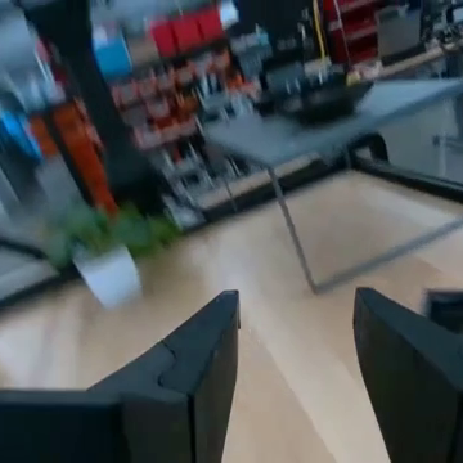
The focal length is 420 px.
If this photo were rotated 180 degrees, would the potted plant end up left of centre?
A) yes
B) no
B) no

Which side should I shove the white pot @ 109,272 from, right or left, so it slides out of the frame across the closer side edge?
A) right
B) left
A) right

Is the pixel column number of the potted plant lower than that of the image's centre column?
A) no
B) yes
B) yes

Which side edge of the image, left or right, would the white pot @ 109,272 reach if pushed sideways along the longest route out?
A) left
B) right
B) right

